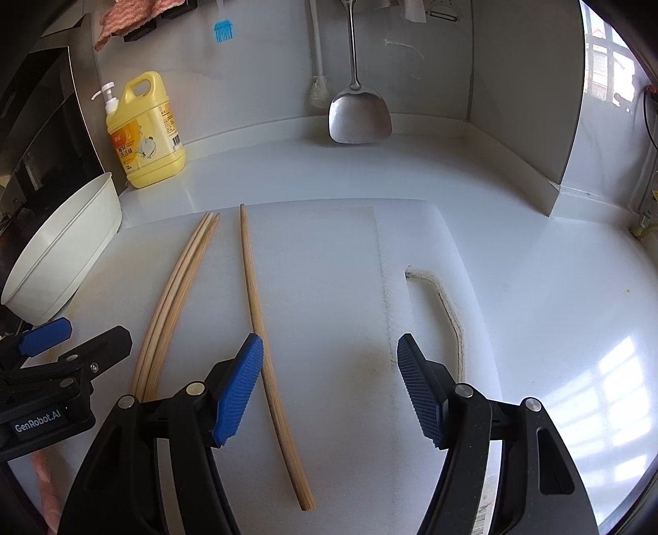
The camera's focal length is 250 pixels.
[request] Give the depth of point (410, 223) relative to the camera. No need to be exact. Reply in plain English.
[reply] 8 inches.
[request] Give the depth of point (272, 263) relative to the camera. No need to be exact. Reply in plain English.
[reply] 7 inches.
[request] Give the depth of point (183, 109) relative to the camera. No need to be exact. Reply in plain English.
[reply] 14 inches.
[request] Give the depth of point (358, 446) relative to the camera. No need to be exact. Reply in plain English.
[reply] 4 inches.
[request] Give the depth of point (397, 125) relative to the camera. No need to be exact. Reply in plain English.
[reply] 15 inches.
[request] Give the depth of point (425, 302) relative to the camera. No need to be exact. Reply in plain English.
[reply] 6 inches.
[request] Give the depth of point (466, 157) relative to the camera. No need to be exact. Reply in plain English.
[reply] 13 inches, roughly.
